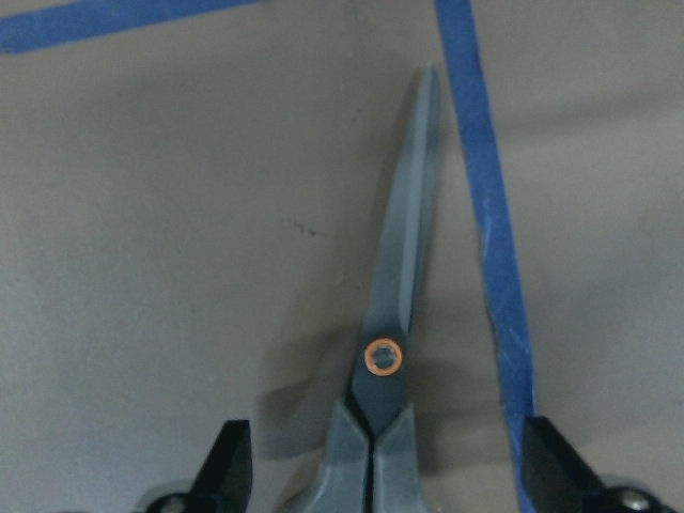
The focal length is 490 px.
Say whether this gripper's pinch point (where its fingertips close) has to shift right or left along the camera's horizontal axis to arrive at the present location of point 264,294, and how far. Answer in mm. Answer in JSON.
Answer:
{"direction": "left", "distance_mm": 36}

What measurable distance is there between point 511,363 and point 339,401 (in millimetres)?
54

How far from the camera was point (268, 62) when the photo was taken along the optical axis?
0.139 metres

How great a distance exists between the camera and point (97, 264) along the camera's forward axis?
0.477 ft

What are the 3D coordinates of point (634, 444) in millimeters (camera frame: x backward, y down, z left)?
(-157, 60, -92)

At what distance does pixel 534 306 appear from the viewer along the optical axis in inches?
5.92

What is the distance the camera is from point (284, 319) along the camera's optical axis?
149 mm

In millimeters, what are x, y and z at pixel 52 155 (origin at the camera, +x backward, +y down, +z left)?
(-141, -29, 84)

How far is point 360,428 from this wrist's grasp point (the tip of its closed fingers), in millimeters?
17

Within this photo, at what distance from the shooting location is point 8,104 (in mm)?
139

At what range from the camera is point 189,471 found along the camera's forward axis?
154 mm

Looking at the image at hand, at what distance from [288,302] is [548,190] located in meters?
0.084

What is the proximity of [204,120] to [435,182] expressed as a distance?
6.9 cm

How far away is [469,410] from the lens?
0.154m

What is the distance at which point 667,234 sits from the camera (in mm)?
149

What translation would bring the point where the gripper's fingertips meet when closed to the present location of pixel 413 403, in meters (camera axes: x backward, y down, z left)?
(0.008, -0.013, -0.009)

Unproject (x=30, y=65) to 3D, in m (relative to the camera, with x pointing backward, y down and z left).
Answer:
(-0.138, -0.053, 0.089)

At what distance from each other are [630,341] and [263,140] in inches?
5.00

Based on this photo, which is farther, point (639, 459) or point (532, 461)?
point (639, 459)

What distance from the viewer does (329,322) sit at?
150 mm

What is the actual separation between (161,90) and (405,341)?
0.100m

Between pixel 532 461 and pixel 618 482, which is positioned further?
pixel 618 482
